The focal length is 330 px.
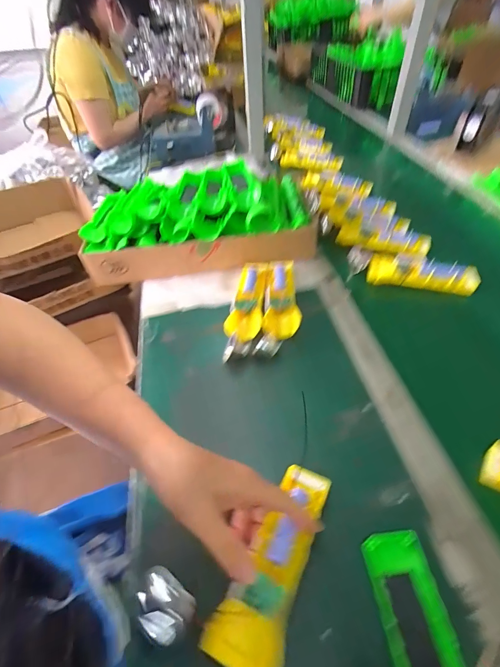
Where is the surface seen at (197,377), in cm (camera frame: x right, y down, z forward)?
(-7.4, 6.1, 46.1)

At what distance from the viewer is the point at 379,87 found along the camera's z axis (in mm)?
1195

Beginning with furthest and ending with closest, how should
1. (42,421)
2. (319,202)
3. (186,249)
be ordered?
(319,202) > (42,421) > (186,249)

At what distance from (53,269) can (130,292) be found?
15.5 cm

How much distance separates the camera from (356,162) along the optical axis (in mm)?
1311

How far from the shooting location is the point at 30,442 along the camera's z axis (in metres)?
0.626

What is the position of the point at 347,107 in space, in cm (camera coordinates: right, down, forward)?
(37.4, -86.6, 126.5)

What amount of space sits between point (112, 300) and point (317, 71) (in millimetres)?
1377

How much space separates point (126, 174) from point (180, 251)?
98.3 cm

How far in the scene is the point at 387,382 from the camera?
1.398ft

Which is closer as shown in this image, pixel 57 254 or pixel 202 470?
pixel 202 470

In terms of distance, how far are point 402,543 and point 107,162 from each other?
4.757 feet

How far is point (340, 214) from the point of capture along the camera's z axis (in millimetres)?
693

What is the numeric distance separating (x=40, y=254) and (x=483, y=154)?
1.075m

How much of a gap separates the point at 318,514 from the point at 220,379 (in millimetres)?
212

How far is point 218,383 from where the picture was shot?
459mm

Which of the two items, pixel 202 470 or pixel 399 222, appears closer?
pixel 202 470

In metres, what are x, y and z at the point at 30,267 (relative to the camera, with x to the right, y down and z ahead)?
(-0.441, -0.132, 0.663)

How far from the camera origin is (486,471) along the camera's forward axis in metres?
0.339

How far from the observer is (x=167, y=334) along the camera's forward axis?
1.667 ft

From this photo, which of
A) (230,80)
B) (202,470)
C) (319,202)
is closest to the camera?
(202,470)

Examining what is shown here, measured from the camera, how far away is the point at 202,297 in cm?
55.5

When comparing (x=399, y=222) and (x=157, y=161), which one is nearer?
(x=399, y=222)
